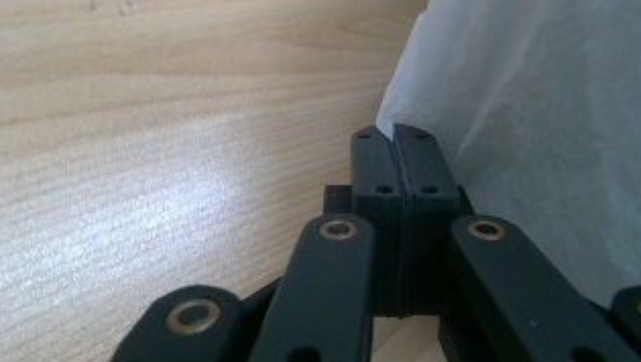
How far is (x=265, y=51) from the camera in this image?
17.0cm

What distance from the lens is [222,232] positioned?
0.461 ft

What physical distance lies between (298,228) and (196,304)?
0.279 ft

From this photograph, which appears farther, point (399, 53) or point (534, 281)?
point (399, 53)

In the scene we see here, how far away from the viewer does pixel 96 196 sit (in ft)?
0.433

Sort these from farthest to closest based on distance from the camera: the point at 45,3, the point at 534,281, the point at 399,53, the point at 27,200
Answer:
the point at 399,53
the point at 45,3
the point at 27,200
the point at 534,281

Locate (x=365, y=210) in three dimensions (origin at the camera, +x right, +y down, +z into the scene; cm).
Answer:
(0.9, 0.6, 8.7)

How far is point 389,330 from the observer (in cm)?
14.8

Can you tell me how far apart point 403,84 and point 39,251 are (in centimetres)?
11.3

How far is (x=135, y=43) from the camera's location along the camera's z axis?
153 mm

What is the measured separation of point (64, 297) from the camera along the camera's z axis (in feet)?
0.395

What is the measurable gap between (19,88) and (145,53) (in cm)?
3.7

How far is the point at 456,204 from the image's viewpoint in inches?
3.34

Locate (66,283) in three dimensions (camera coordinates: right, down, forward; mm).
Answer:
(-66, 27, 122)

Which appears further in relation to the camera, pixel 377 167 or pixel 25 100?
pixel 25 100

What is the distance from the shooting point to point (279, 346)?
0.176 feet

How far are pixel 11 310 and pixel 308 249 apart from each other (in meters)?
0.089

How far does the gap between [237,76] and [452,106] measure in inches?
3.14

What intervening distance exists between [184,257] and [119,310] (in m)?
0.021

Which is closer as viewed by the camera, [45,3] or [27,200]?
[27,200]

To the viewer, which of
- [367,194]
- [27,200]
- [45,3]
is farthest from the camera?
[45,3]

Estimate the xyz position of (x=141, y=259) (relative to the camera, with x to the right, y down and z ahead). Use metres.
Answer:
(-0.050, 0.022, 0.130)

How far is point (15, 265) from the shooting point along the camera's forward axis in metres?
0.120
